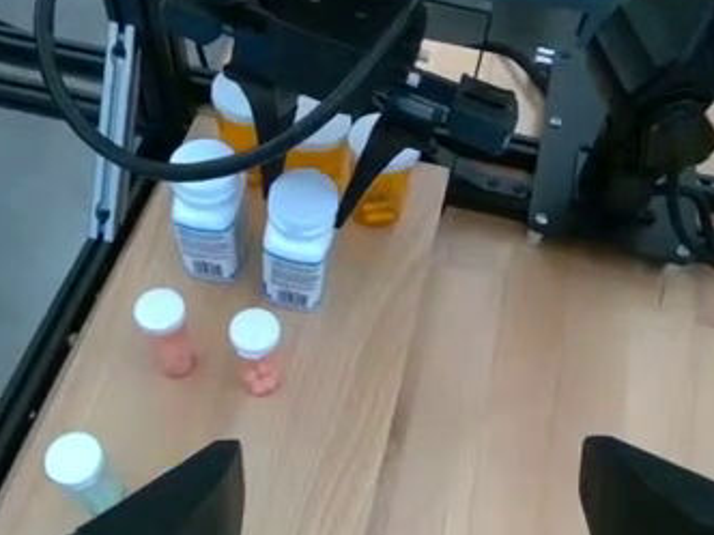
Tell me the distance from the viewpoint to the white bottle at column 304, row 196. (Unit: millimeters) It's about 386 mm away.
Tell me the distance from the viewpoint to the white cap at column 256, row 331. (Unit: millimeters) It's about 366 mm away.
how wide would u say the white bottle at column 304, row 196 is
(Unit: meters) I'd say 0.040 m.
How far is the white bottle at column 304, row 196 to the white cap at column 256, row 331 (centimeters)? My estimate is 8.2 cm.
